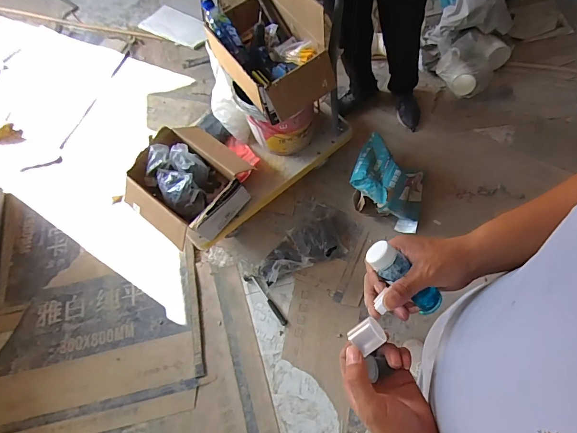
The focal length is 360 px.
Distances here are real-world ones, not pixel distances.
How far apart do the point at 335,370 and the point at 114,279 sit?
101.1 cm

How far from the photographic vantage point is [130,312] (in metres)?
1.551

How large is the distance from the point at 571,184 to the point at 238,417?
1318 millimetres

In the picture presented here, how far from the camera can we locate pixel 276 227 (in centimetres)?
162.7

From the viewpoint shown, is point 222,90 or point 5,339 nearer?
point 222,90

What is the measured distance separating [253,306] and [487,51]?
165.1cm

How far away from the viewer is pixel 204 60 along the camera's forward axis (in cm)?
203.7

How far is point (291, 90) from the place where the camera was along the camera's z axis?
1.120m

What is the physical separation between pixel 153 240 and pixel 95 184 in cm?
43.4

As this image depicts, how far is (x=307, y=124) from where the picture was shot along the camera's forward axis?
141.8cm

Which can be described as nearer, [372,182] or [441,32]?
[372,182]

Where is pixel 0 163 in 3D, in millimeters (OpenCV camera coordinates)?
(-1395, -254, 1932)

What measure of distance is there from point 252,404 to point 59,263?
1.034 m

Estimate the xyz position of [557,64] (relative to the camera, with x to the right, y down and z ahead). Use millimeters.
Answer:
(1418, -797, 1760)

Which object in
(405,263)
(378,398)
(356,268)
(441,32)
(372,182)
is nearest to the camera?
(378,398)

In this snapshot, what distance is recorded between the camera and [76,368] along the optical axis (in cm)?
149.5

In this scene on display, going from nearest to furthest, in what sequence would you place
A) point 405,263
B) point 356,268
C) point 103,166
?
point 405,263 < point 356,268 < point 103,166

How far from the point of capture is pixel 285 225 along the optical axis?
1.628 m

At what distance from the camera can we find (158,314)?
1.532 m

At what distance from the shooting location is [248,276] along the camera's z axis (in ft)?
5.019

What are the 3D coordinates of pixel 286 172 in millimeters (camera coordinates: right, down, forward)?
(0, -182, 1512)

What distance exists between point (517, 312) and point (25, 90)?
8.522 feet

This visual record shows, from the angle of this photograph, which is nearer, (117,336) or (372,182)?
(372,182)
